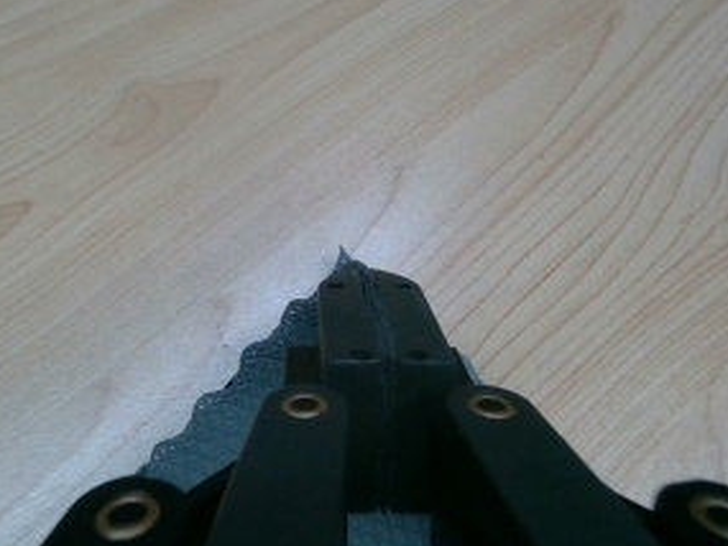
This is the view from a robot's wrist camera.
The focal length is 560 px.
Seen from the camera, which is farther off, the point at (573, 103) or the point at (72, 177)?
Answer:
the point at (573, 103)
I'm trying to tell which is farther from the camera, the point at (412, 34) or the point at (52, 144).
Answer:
the point at (412, 34)
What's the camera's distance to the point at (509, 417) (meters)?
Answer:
roughly 0.074 m
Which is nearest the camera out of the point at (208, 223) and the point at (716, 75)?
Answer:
the point at (208, 223)
